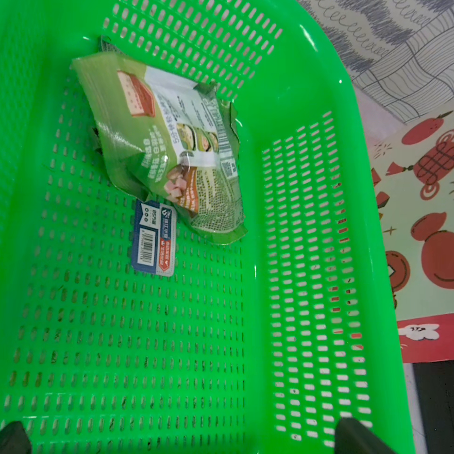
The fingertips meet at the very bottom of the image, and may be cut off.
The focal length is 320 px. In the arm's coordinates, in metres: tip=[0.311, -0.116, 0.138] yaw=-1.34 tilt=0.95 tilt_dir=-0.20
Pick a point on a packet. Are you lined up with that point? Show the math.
Packet: pixel (164, 122)
Spot straight below the gripper: (85, 413)
Offset right in the picture ≈ 0.014 m
Offset up in the picture ≈ 0.155 m
Picture right, in the arm's axes = (cos(yaw), sin(yaw)) = (cos(-1.34), sin(-1.34)) = (0.229, -0.973)
Picture up, in the arm's axes = (-sin(yaw), cos(yaw)) = (0.973, 0.229)
Move = offset right × picture right + offset up × picture up = 0.014 × (0.229, -0.973) + 0.155 × (0.973, 0.229) = (0.154, 0.022) m
Target = tip + move = (0.311, -0.116) + (0.154, 0.022) = (0.465, -0.094) m
Distance to move = √(0.154² + 0.022²) = 0.156 m
Lined up (within 0.02 m)? 0.156 ≥ 0.02, so no
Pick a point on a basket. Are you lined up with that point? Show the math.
Basket: pixel (180, 388)
Spot straight below the gripper: (85, 413)
Offset right in the picture ≈ 0.065 m
Offset up in the picture ≈ 0.013 m
Picture right, in the arm's axes = (cos(yaw), sin(yaw)) = (cos(-1.34), sin(-1.34)) = (0.229, -0.973)
Picture up, in the arm's axes = (-sin(yaw), cos(yaw)) = (0.973, 0.229)
Move = offset right × picture right + offset up × picture up = 0.065 × (0.229, -0.973) + 0.013 × (0.973, 0.229) = (0.028, -0.060) m
Target = tip + move = (0.311, -0.116) + (0.028, -0.060) = (0.339, -0.176) m
Distance to move = √(0.028² + (-0.060)²) = 0.066 m
Lined up (within 0.02 m)? 0.066 ≥ 0.02, so no
